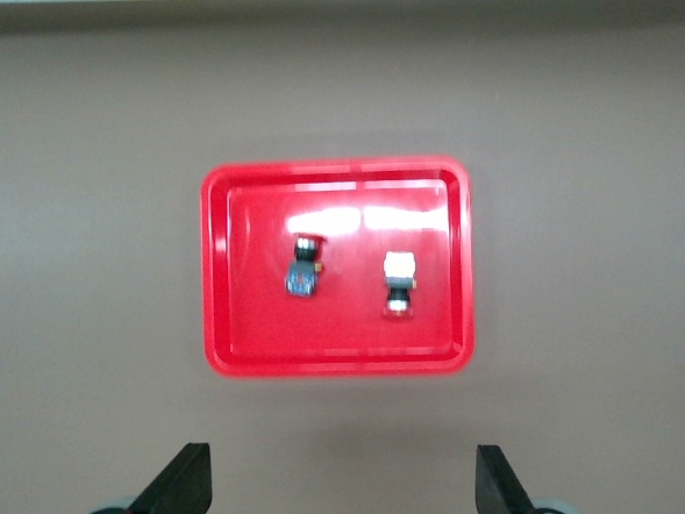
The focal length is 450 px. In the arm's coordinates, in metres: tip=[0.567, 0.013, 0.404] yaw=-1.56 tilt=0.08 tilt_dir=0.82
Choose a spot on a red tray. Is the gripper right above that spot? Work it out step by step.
Red tray: at (399, 204)
Going straight down, the gripper lands at: (384, 322)
Offset right in the picture ≈ 0.022 m
Offset up in the picture ≈ 0.149 m
Picture right, in the arm's axes = (cos(yaw), sin(yaw)) = (cos(-1.56), sin(-1.56)) = (0.011, -1.000)
Picture up, in the arm's axes = (-sin(yaw), cos(yaw)) = (1.000, 0.011)
Move = offset right * picture right + offset up * picture up = 0.022 * (0.011, -1.000) + 0.149 * (1.000, 0.011) = (0.149, -0.020) m
New position = tip + move = (0.567, 0.013) + (0.149, -0.020) = (0.716, -0.007) m
Length of the move = sqrt(0.149^2 + (-0.020)^2) = 0.150 m
Lined up (within 0.02 m)? 0.150 >= 0.02, so no
